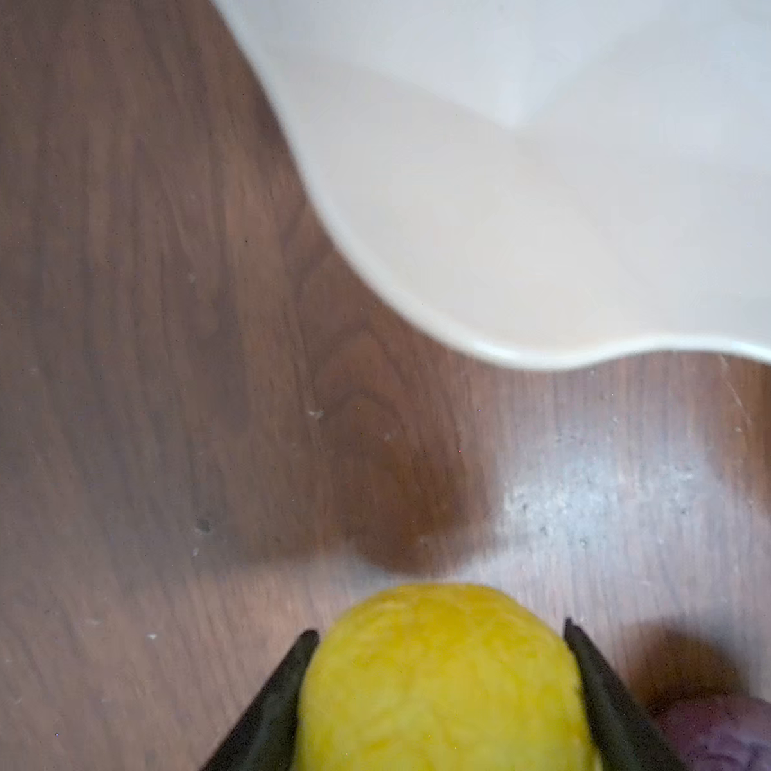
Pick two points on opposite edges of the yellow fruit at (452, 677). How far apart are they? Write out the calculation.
Physical span: about 4.3 cm
Edges: (304, 677), (579, 677)
Span in the image = 579 - 304 = 275 px
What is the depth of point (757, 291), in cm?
7.0
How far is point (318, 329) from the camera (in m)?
0.112
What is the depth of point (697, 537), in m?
0.132
